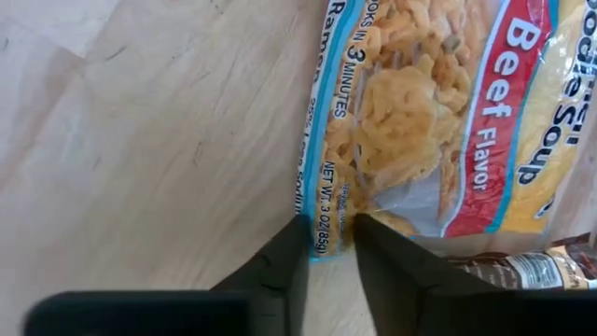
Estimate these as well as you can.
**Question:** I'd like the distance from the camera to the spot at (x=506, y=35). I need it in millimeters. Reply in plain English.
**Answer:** The range from the camera to the spot at (x=506, y=35) is 76 millimeters.

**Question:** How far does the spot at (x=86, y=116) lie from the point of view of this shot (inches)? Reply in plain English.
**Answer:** From where the picture was taken, the spot at (x=86, y=116) is about 3 inches away.

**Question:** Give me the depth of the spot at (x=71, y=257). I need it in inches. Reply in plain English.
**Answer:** The spot at (x=71, y=257) appears at a camera distance of 3 inches.

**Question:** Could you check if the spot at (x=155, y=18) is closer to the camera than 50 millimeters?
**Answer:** No

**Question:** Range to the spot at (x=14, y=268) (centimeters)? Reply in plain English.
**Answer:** Looking through the camera, the spot at (x=14, y=268) is about 8 centimeters away.

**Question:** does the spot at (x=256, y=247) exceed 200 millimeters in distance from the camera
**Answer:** No

